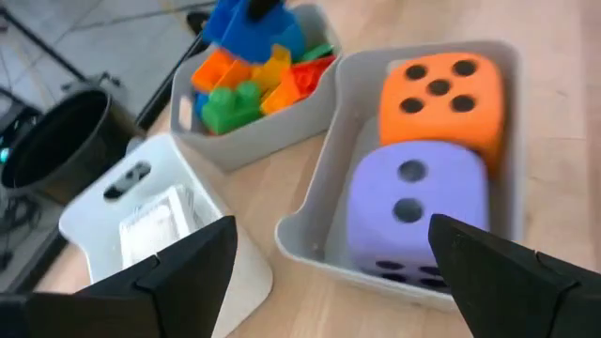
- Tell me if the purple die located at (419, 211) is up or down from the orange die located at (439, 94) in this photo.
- Down.
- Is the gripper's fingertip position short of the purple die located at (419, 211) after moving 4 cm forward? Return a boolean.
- True
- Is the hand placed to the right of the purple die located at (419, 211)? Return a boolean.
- False
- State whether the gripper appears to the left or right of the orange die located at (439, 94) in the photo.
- Left.
